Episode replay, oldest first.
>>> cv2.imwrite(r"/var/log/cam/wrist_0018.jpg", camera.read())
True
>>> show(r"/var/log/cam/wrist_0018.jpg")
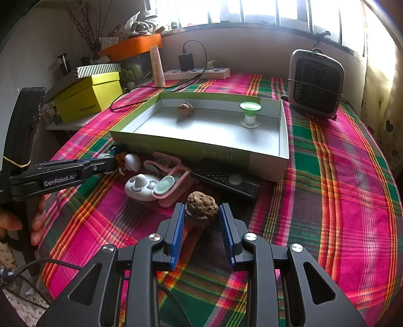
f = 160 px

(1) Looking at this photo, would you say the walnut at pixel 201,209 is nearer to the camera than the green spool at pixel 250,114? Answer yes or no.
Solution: Yes
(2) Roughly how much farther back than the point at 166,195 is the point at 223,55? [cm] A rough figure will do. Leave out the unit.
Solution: 36
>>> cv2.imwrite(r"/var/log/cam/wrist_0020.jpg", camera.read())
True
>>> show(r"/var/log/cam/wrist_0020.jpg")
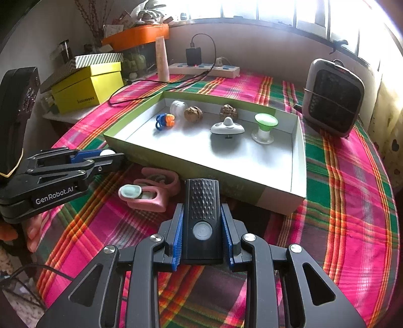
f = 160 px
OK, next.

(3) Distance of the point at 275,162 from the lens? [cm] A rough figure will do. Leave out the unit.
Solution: 18
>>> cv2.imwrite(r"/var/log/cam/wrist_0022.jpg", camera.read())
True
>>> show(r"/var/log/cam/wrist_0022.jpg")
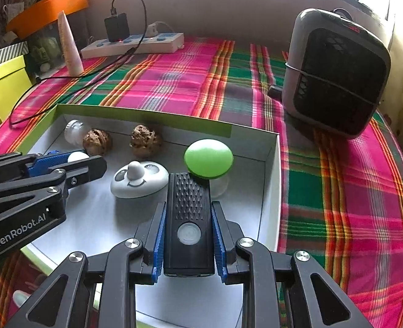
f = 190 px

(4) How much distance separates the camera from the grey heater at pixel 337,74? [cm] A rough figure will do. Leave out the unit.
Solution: 13
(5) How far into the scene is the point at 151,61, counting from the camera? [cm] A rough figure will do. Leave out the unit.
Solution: 30
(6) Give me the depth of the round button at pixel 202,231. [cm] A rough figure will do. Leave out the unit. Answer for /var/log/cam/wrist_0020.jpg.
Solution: 10
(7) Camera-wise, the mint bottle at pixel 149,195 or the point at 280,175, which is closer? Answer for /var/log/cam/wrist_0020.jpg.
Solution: mint bottle at pixel 149,195
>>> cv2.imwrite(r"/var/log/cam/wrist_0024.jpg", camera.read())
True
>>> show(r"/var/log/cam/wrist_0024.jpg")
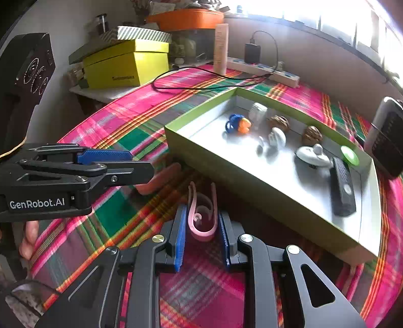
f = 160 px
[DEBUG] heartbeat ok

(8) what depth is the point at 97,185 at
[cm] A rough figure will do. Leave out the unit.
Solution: 7
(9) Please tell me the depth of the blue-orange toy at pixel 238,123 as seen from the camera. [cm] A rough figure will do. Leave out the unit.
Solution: 18
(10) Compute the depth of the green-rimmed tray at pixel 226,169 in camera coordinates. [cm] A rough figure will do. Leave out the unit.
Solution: 12
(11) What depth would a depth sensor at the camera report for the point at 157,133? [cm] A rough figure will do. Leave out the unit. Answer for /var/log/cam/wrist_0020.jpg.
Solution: 23
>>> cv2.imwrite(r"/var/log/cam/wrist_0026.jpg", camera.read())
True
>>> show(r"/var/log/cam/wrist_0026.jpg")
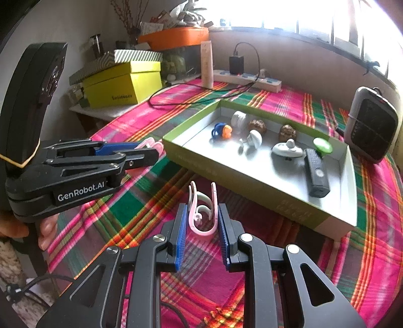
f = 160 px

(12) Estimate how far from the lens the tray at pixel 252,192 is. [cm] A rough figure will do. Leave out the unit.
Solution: 14
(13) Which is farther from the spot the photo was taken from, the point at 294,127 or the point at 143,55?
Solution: point at 143,55
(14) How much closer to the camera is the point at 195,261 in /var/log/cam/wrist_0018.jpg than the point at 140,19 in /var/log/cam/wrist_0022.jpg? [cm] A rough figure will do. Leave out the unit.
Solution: 28
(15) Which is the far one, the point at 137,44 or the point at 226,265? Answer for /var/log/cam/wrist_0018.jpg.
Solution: point at 137,44
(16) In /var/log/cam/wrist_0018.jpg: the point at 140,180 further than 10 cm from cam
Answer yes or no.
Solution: Yes
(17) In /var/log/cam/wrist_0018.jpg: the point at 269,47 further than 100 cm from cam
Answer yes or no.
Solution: No
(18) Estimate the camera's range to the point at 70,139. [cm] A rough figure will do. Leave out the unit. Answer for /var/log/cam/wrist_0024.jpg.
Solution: 21
